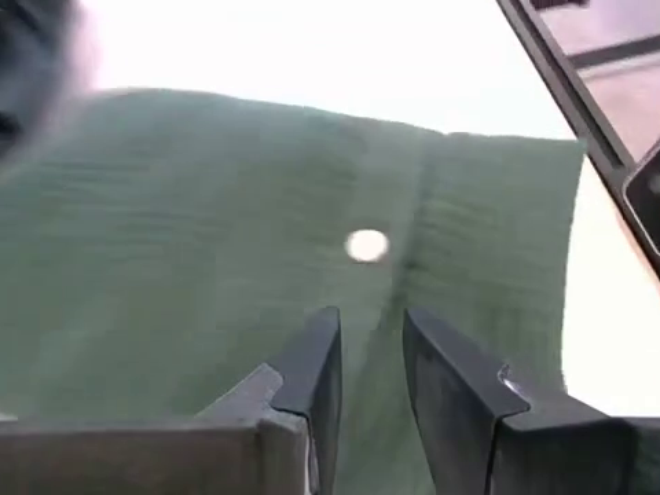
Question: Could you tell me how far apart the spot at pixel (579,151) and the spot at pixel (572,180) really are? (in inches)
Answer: 0.9 in

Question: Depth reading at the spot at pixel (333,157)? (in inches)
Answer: 10.4 in

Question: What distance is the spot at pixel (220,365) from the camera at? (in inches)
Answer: 8.3 in

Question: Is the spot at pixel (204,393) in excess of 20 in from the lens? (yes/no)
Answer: no

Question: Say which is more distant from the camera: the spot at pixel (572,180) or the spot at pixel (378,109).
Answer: the spot at pixel (378,109)

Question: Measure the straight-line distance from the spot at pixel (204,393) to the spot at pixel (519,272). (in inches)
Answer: 6.4 in

